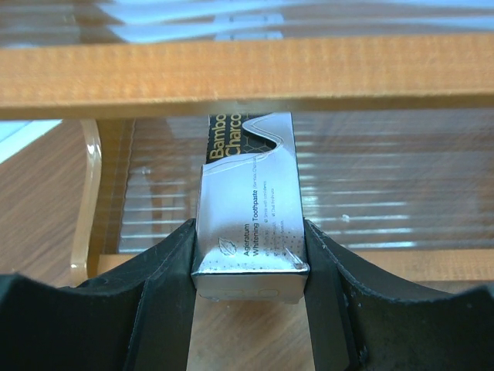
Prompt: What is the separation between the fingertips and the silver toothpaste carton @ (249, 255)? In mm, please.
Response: 28

